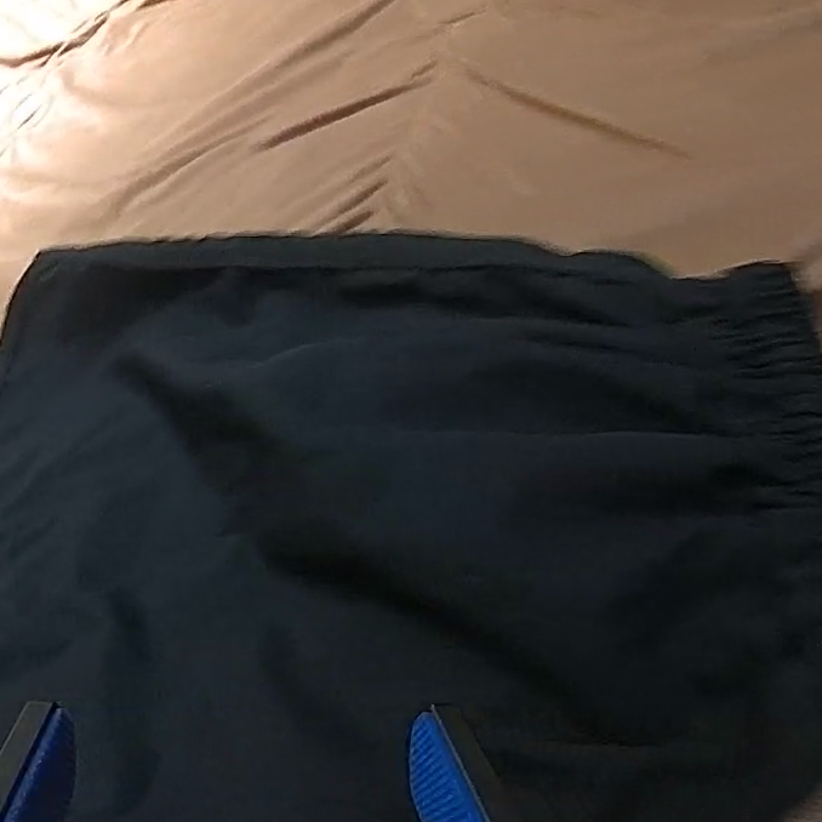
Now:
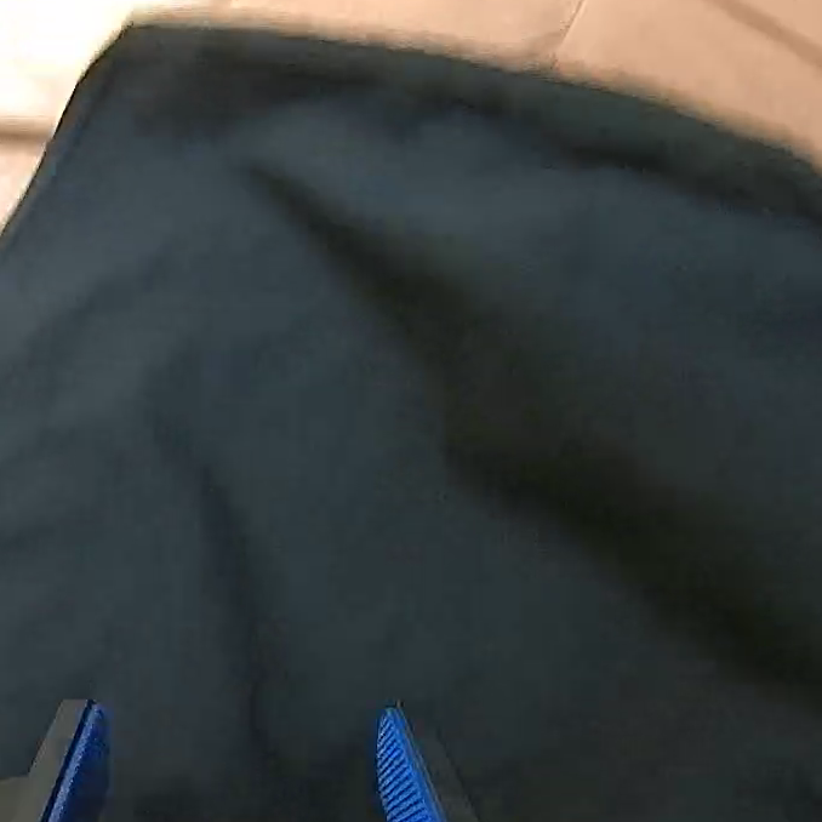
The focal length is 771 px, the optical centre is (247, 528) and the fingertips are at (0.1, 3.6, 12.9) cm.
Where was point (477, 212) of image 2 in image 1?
[280, 365]
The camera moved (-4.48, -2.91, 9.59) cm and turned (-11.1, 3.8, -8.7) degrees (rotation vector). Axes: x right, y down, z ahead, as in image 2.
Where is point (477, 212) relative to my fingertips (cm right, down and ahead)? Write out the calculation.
Match in image 1: (280, 365)
Lens distortion: too large to triangulate
Depth ≈ 19.9 cm
Right of the camera ≈ 6.6 cm
Down from the camera ≈ -9.0 cm
Offset = (right, down, depth) − fingertips = (6.6, -9.0, 19.9) − (0.1, 3.6, 12.9) = (6.5, -12.6, 7.0) cm
Would closing now pinch that exact spot? no
